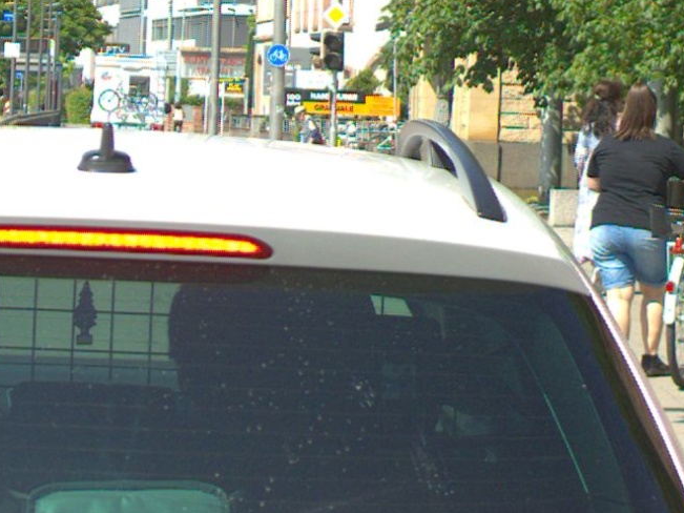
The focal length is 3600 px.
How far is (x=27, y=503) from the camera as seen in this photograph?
364 cm

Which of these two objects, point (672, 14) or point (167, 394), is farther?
point (672, 14)

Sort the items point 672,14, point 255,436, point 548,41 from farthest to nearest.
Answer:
point 548,41
point 672,14
point 255,436

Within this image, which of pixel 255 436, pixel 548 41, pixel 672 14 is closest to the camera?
pixel 255 436

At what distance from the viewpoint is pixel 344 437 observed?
3775 mm

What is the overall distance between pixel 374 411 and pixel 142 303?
34 cm

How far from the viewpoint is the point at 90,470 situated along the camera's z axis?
12.5 feet

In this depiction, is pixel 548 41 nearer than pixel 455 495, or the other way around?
pixel 455 495

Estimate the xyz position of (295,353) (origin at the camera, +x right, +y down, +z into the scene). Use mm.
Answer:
(-48, 101, 3788)

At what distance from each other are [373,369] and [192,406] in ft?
0.85

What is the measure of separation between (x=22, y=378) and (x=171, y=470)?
192mm

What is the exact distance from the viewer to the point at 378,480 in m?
3.74

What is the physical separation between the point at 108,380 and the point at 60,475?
17cm

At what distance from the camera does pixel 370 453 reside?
3.85 m

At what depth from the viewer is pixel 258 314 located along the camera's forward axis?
3.98m

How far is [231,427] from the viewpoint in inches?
152

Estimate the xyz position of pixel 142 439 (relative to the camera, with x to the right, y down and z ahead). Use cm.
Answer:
(-21, 19, 385)

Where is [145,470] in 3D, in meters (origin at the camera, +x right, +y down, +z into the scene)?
(-0.21, 0.23, 3.86)

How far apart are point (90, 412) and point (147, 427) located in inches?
3.1

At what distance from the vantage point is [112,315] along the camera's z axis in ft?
12.9

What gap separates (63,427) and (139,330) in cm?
16

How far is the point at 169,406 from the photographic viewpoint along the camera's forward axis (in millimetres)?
3692

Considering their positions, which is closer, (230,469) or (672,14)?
(230,469)
